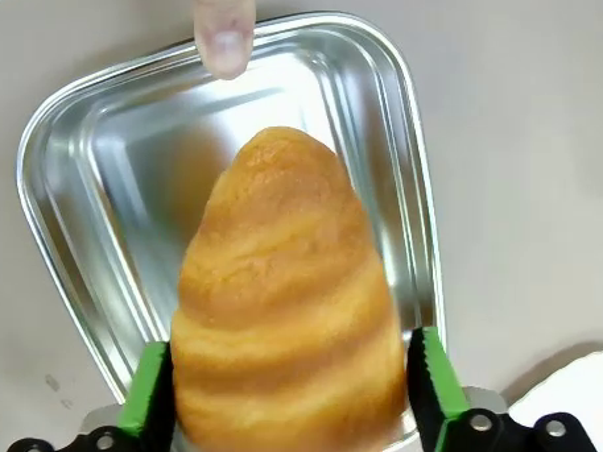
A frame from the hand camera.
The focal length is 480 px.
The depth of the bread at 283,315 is 11.3 centimetres.
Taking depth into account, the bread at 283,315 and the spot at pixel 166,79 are 10.6 centimetres apart.
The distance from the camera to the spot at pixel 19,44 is 15.4 centimetres.
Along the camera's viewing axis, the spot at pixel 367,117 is 17.9 centimetres out.
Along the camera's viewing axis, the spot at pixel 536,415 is 30.3 centimetres out.
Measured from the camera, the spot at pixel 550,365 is 30.3 centimetres away.
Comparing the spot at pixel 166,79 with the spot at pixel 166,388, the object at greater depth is the spot at pixel 166,79.
